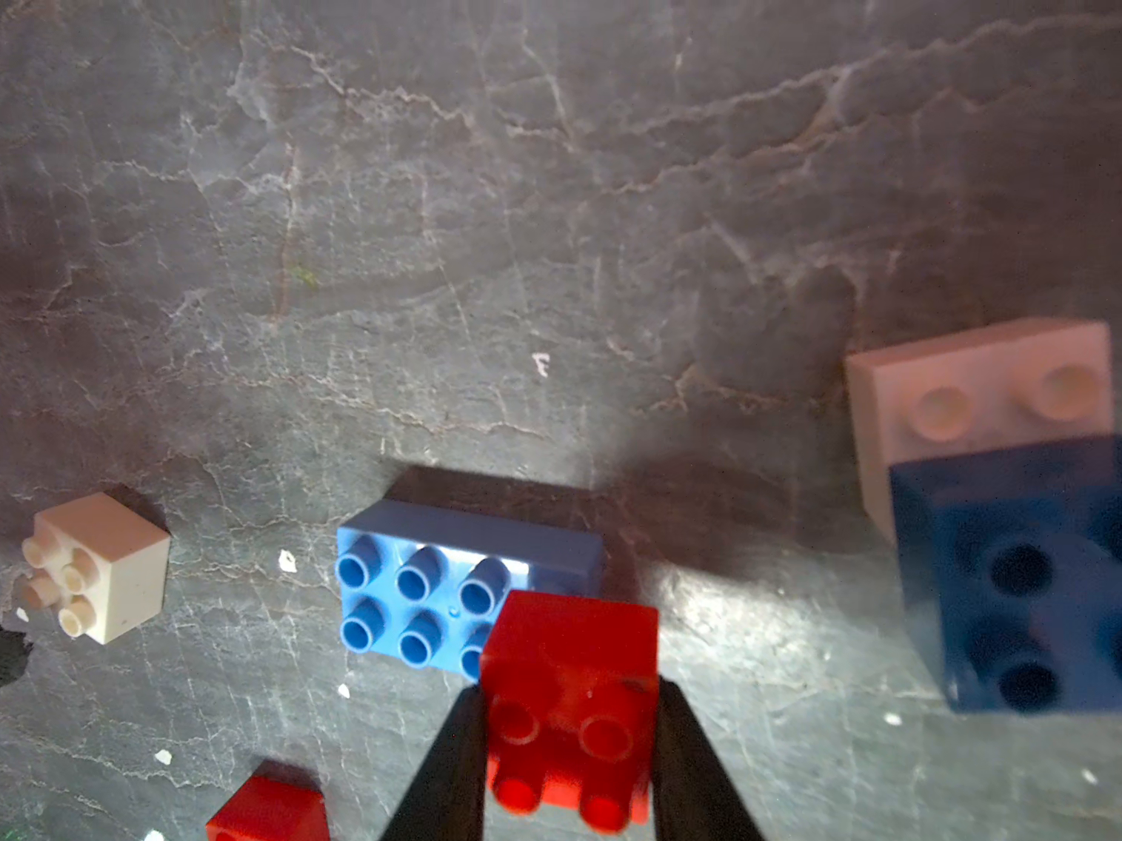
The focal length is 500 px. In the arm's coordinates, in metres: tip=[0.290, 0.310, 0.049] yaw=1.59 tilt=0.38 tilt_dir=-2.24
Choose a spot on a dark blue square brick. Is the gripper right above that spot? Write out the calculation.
Dark blue square brick: at (1063, 569)
Where the gripper would land: (559, 720)
Error right in the image: about 0.069 m
Error up in the image: about 0.041 m
Image right, in the arm's axes = (cos(yaw), sin(yaw)) = (cos(1.59), sin(1.59)) = (-0.019, 1.000)
Image up, in the arm's axes = (-sin(yaw), cos(yaw)) = (-1.000, -0.019)
Move = error right * image right + error up * image up = 0.069 * (-0.019, 1.000) + 0.041 * (-1.000, -0.019) = (-0.042, 0.068) m
New position = tip + move = (0.290, 0.310) + (-0.042, 0.068) = (0.248, 0.378) m
Length of the move = sqrt((-0.042)^2 + 0.068^2) = 0.080 m
Lined up (within 0.02 m)? 0.080 >= 0.02, so no
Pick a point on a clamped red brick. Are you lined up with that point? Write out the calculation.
Clamped red brick: at (571, 654)
Where the gripper would land: (559, 720)
Error right in the image: about 0.002 m
Error up in the image: about 0.015 m
Image right, in the arm's axes = (cos(yaw), sin(yaw)) = (cos(1.59), sin(1.59)) = (-0.019, 1.000)
Image up, in the arm's axes = (-sin(yaw), cos(yaw)) = (-1.000, -0.019)
Move = error right * image right + error up * image up = 0.002 * (-0.019, 1.000) + 0.015 * (-1.000, -0.019) = (-0.015, 0.002) m
New position = tip + move = (0.290, 0.310) + (-0.015, 0.002) = (0.275, 0.312) m
Length of the move = sqrt((-0.015)^2 + 0.002^2) = 0.015 m
Lined up (within 0.02 m)? 0.015 < 0.02, so yes
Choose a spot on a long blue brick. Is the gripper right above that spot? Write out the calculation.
Long blue brick: at (424, 585)
Where the gripper would land: (559, 720)
Error right in the image: about -0.037 m
Error up in the image: about 0.014 m
Image right, in the arm's axes = (cos(yaw), sin(yaw)) = (cos(1.59), sin(1.59)) = (-0.019, 1.000)
Image up, in the arm's axes = (-sin(yaw), cos(yaw)) = (-1.000, -0.019)
Move = error right * image right + error up * image up = -0.037 * (-0.019, 1.000) + 0.014 * (-1.000, -0.019) = (-0.013, -0.037) m
New position = tip + move = (0.290, 0.310) + (-0.013, -0.037) = (0.277, 0.273) m
Length of the move = sqrt((-0.013)^2 + (-0.037)^2) = 0.039 m
Lined up (within 0.02 m)? 0.039 >= 0.02, so no
